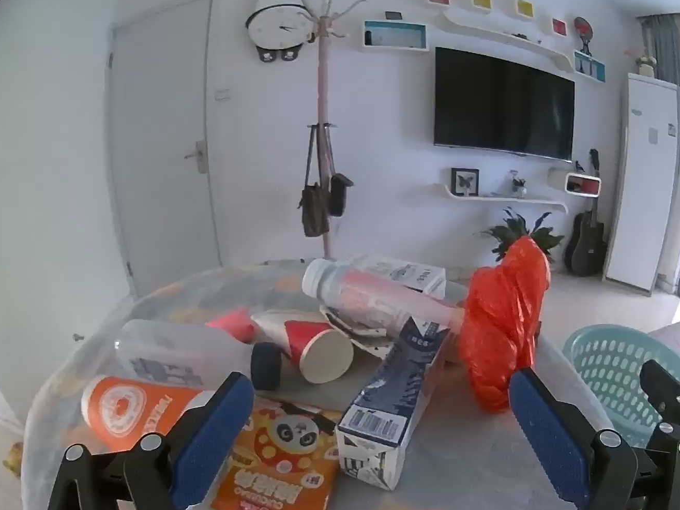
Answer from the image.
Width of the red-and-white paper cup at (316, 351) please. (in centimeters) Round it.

roughly 4 cm

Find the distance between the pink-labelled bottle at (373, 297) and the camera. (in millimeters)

roughly 287 mm

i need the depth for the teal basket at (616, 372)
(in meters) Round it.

roughly 0.47 m

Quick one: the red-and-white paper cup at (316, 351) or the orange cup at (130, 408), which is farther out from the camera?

the red-and-white paper cup

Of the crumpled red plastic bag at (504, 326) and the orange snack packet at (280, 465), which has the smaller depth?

the orange snack packet

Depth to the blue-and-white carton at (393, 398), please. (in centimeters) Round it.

roughly 19 cm

